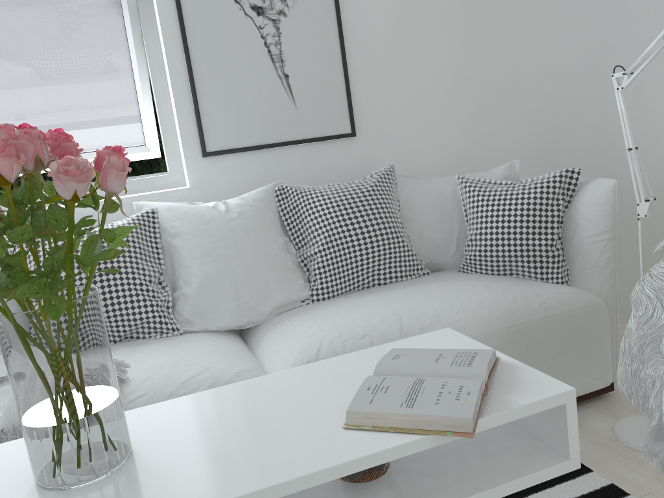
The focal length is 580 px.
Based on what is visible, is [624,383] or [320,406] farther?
[624,383]

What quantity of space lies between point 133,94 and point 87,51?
271 mm

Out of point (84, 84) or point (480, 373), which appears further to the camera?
point (84, 84)

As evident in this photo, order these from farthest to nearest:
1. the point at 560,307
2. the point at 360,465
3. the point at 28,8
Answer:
the point at 28,8
the point at 560,307
the point at 360,465

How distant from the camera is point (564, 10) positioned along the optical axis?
2.87m

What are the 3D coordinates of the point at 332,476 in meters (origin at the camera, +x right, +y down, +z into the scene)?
(0.00, 0.36, 0.91)

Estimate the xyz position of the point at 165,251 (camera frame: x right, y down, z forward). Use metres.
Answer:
(-0.61, 0.01, 2.11)

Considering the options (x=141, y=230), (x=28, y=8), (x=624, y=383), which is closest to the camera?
(x=624, y=383)

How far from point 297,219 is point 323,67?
2.69 ft

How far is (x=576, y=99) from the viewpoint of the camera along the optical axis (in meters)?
2.91

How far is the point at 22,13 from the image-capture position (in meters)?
2.38

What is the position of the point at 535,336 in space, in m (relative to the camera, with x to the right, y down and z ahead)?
(0.66, 0.28, 1.87)

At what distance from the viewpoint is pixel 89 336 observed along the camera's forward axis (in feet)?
3.10

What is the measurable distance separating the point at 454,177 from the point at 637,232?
3.25 ft

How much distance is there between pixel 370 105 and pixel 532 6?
1043 mm

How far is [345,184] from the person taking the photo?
2303 millimetres

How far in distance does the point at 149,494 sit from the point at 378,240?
4.60 feet

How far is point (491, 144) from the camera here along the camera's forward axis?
117 inches

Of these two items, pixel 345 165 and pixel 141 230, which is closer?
pixel 141 230

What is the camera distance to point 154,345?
184 centimetres

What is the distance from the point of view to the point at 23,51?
2464 mm

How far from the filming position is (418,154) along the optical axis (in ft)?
9.33

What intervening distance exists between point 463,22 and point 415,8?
27 centimetres
